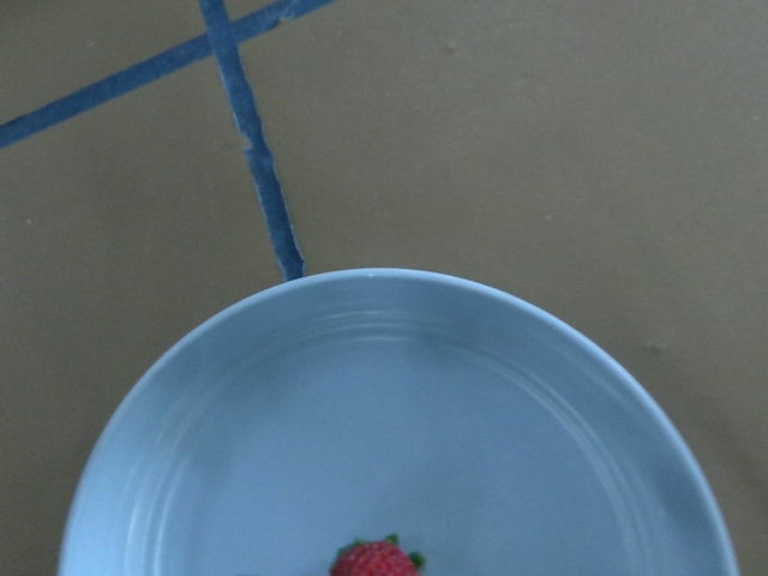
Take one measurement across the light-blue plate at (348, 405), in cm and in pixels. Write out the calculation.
Real size ≈ 17.0 cm
Edges: (109, 422), (669, 422)
Size in the image = 669 − 109 = 560 px
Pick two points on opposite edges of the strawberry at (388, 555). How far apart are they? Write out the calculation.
Real size ≈ 2.8 cm
Edges: (337, 555), (420, 555)
Size in the image = 420 − 337 = 83 px
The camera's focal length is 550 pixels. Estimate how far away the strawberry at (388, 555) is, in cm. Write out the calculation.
Depth = focal length × real size / size in the image = 550 × 2.8 / 83 = 18.6 cm
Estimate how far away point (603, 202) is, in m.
0.188
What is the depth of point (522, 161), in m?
0.194
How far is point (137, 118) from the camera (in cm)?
22.1
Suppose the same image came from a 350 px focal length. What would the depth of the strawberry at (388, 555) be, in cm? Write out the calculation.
Depth = focal length × real size / size in the image = 350 × 2.8 / 83 = 11.8 cm
